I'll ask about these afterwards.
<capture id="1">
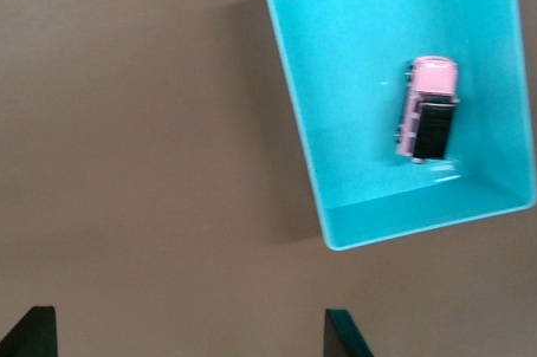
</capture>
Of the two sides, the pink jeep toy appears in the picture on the right.
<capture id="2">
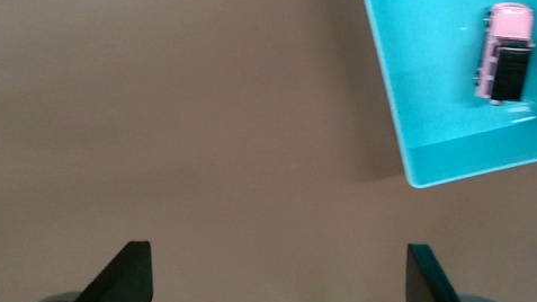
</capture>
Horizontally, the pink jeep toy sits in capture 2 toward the right.
